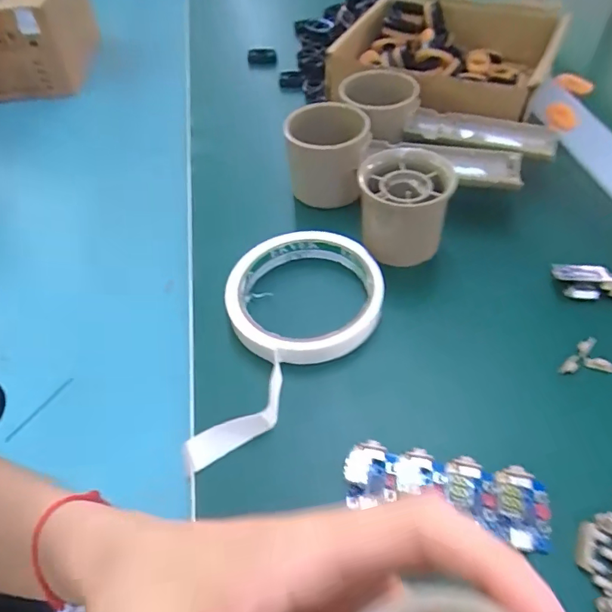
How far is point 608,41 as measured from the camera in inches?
48.05

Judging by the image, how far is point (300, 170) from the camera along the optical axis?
1.061 ft

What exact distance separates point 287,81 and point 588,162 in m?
0.280

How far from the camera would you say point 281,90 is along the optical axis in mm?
495

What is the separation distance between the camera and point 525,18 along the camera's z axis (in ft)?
1.350

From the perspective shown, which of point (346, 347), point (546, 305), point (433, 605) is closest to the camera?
point (433, 605)

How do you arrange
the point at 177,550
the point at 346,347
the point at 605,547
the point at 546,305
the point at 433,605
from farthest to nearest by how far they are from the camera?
the point at 546,305, the point at 346,347, the point at 605,547, the point at 177,550, the point at 433,605

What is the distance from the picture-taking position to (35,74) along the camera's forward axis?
62.70 inches

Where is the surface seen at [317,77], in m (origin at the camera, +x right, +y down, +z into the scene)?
(0.011, -0.220, 0.460)

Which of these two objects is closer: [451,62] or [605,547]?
[605,547]

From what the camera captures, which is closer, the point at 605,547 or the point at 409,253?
the point at 605,547

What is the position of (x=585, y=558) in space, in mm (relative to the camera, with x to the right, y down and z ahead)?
(114, 103, 195)

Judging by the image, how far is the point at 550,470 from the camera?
320 millimetres

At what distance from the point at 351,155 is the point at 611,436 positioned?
247 mm

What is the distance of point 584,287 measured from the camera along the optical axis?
278mm

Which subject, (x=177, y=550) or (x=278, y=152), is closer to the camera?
(x=177, y=550)

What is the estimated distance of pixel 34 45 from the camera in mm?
1457

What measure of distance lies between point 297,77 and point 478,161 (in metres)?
0.212

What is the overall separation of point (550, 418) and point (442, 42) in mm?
339

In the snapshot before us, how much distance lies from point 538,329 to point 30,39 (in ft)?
5.697

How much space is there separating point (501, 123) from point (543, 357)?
0.570 feet

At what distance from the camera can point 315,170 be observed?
0.322 m

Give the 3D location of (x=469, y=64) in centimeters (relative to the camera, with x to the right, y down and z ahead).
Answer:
(14.6, -21.7, 42.8)
